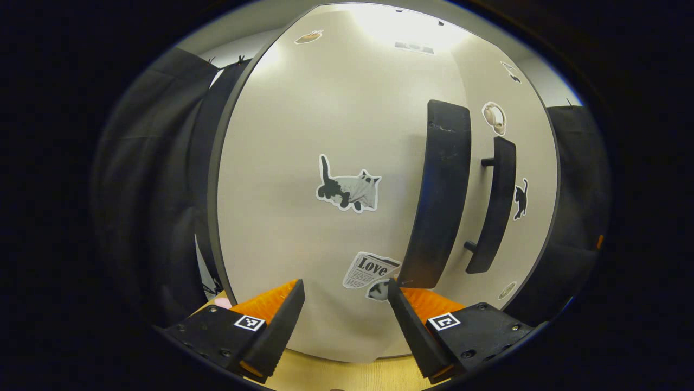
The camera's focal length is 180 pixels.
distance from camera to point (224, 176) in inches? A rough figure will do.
6 in
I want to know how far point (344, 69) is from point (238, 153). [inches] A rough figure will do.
6 in
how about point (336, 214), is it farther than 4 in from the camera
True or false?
true
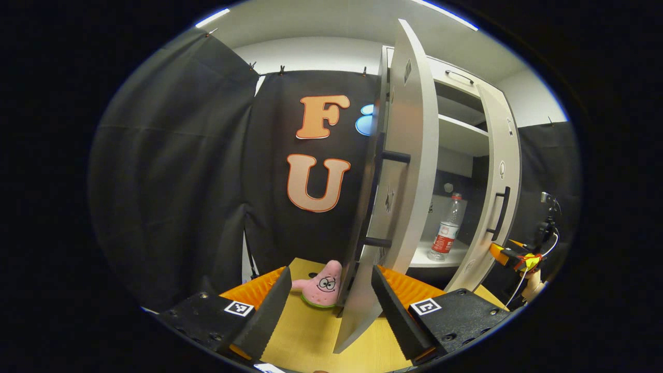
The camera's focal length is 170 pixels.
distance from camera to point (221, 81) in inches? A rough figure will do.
21 in
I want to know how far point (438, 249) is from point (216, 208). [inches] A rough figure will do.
37 in
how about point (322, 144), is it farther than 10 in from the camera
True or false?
true
